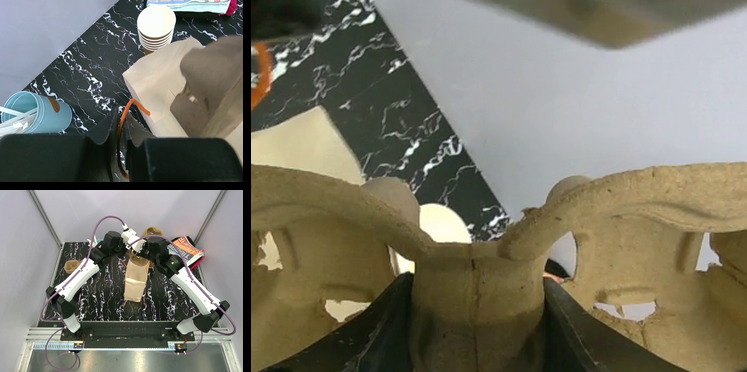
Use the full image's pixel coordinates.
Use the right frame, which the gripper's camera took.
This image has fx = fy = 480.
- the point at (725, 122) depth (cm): 50.1
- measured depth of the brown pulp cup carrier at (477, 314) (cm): 11.4
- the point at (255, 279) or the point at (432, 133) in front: point at (255, 279)
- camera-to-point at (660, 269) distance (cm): 15.6
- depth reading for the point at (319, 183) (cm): 10.7
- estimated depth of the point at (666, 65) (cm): 49.7
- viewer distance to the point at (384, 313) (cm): 10.5
